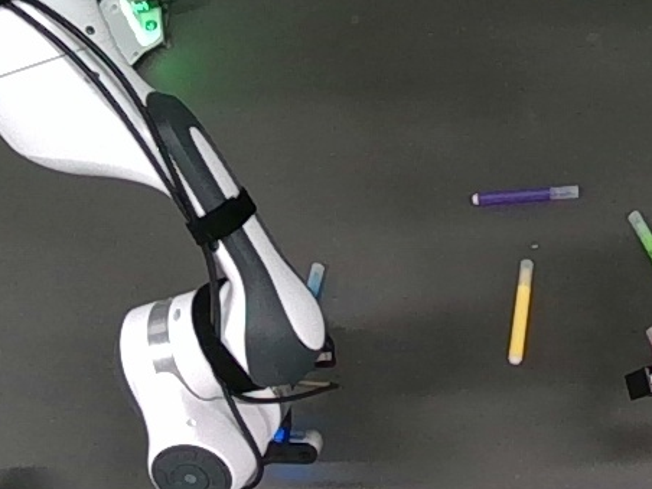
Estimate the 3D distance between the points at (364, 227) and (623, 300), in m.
0.333
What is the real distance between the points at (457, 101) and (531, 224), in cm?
19.7
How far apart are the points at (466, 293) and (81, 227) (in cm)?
49.9
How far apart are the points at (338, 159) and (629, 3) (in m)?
0.448
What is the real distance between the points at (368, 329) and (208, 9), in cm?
53.7
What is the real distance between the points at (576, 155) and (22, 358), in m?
0.726
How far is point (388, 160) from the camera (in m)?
1.204
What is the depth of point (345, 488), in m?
1.065
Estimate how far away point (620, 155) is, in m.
1.195
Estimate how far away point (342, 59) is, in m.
1.257
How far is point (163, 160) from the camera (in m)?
0.712
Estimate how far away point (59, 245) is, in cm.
118.5
